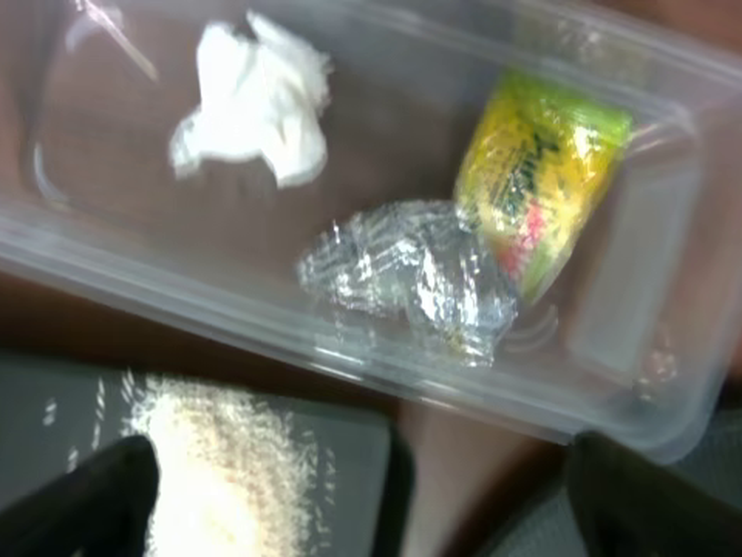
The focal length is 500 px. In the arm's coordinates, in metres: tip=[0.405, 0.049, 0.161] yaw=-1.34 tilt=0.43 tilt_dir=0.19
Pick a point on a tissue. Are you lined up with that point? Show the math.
Tissue: at (262, 76)
Where the gripper would land: (355, 337)
Offset right in the picture ≈ -0.042 m
Offset up in the picture ≈ 0.119 m
Picture right, in the arm's axes = (cos(yaw), sin(yaw)) = (cos(-1.34), sin(-1.34)) = (0.229, -0.973)
Picture up, in the arm's axes = (-sin(yaw), cos(yaw)) = (0.973, 0.229)
Move = offset right * picture right + offset up * picture up = -0.042 * (0.229, -0.973) + 0.119 * (0.973, 0.229) = (0.106, 0.068) m
New position = tip + move = (0.405, 0.049) + (0.106, 0.068) = (0.511, 0.117) m
Length of the move = sqrt(0.106^2 + 0.068^2) = 0.126 m
Lined up (within 0.02 m)? 0.126 >= 0.02, so no
